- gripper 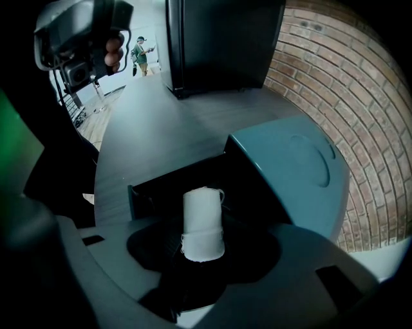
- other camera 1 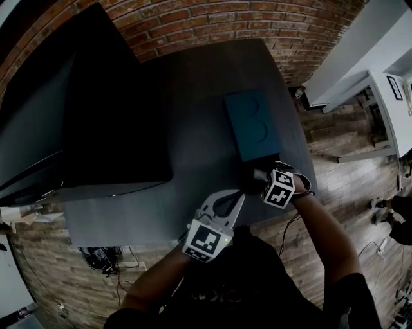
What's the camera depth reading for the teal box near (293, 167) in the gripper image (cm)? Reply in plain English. The teal box near (293, 167) in the gripper image sits 8.2 cm from the camera.
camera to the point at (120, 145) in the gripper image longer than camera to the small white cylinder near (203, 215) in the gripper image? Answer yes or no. Yes.
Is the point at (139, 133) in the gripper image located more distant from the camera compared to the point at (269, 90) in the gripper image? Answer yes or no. No.
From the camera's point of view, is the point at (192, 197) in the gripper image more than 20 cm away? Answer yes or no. No.
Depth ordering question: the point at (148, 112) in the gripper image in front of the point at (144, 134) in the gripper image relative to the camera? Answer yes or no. No.
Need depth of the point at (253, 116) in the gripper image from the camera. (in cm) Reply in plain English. Seen from the camera, the point at (253, 116) in the gripper image lies at a depth of 25.0 cm.
